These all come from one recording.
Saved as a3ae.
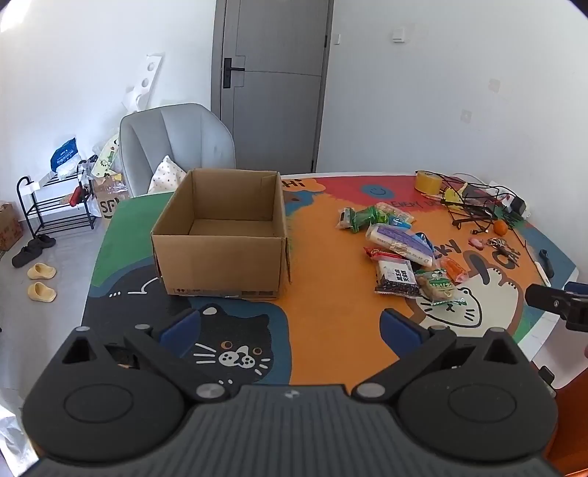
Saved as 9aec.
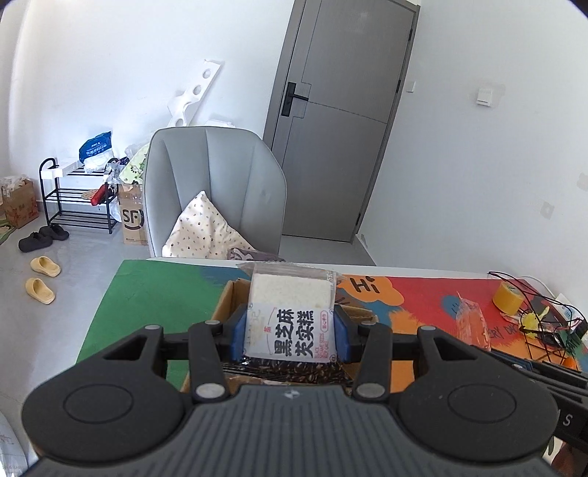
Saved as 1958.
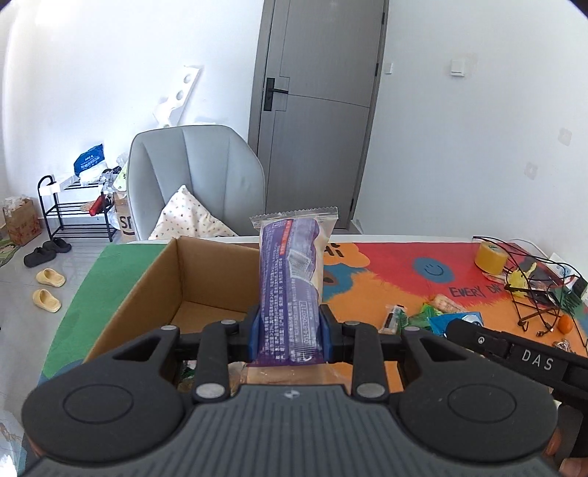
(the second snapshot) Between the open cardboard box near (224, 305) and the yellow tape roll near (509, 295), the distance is 62cm.
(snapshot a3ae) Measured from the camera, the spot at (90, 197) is 153cm away.
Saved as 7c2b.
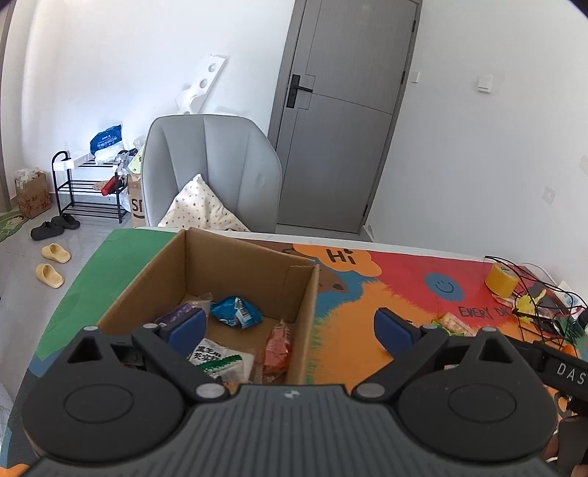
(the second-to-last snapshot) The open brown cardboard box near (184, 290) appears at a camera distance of 33cm.
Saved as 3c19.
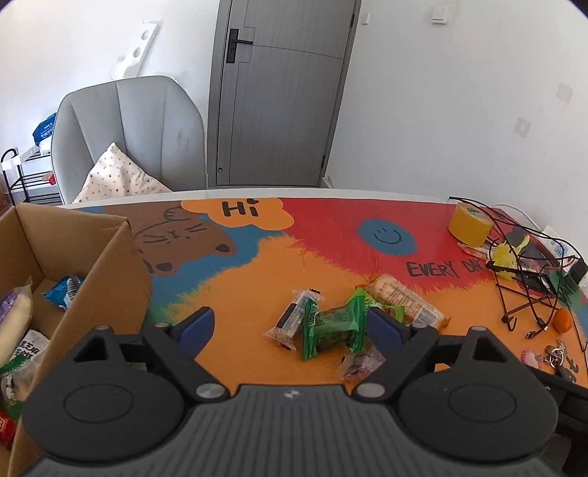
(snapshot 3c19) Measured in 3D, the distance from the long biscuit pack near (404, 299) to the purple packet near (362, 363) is 9cm.
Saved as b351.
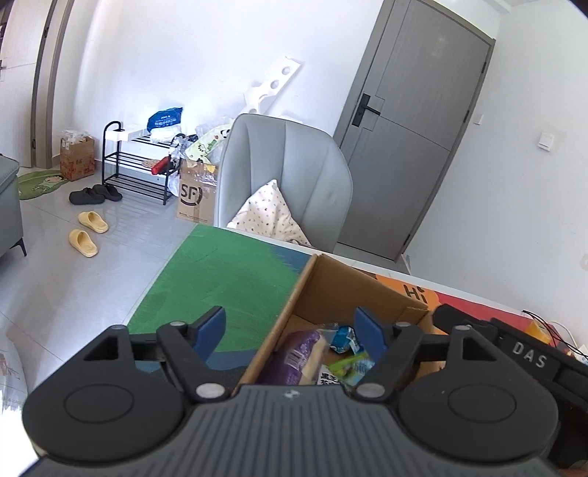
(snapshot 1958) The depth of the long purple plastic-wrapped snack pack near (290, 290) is 14cm.
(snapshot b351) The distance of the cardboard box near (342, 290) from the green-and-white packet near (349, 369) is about 9cm.
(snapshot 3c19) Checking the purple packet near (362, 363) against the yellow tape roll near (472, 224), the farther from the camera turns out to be the yellow tape roll.
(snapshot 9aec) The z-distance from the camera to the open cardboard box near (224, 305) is 24cm.
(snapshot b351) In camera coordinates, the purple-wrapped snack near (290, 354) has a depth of 24cm.
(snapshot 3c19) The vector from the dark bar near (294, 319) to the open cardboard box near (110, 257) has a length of 15cm.
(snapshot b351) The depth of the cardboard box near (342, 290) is 31cm.
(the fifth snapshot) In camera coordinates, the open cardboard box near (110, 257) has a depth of 15cm.
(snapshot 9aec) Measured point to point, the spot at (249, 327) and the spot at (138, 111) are 186cm apart.
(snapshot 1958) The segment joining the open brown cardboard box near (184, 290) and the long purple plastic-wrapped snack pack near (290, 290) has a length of 24cm.
